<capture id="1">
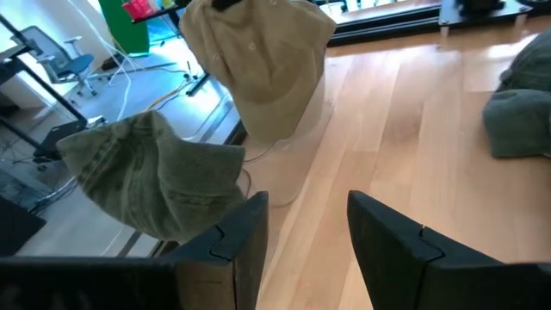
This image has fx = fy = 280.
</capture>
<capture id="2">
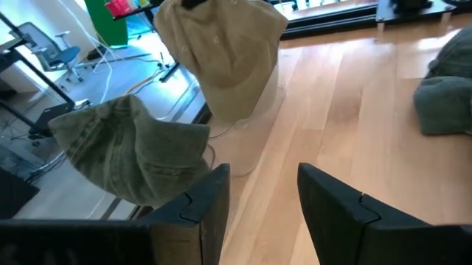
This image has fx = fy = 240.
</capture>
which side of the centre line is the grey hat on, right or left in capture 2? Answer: right
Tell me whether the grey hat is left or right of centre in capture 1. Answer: right
